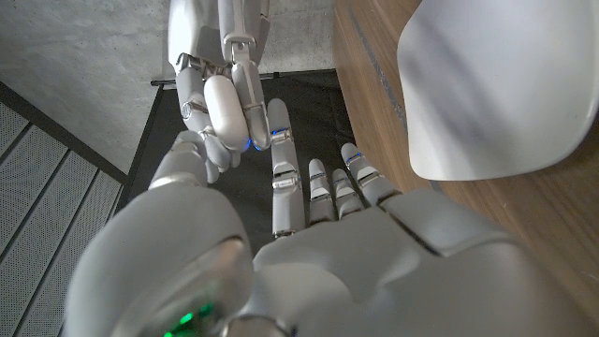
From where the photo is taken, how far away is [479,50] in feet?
0.639

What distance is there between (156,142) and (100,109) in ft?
2.012

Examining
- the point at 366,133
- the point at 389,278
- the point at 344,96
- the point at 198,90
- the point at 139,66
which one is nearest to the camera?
the point at 389,278

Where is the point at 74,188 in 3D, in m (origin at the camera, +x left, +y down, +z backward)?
(1.249, 0.077, -1.180)

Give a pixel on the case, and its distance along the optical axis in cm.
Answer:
(223,105), 14.9 cm

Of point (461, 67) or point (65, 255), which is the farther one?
point (65, 255)

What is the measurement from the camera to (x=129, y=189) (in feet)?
2.327

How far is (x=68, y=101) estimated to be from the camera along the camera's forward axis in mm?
1051

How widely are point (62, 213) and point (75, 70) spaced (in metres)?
0.691

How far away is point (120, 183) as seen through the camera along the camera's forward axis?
1.425 metres

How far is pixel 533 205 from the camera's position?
0.174 metres

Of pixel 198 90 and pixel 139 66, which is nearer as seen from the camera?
pixel 198 90

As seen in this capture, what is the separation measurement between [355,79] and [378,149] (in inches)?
10.11

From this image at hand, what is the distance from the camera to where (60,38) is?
2.748 ft

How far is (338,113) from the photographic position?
778 mm

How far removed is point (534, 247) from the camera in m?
0.177

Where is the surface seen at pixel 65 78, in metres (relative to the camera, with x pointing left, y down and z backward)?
(1.055, -0.403, -0.957)

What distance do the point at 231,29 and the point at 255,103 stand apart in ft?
0.172
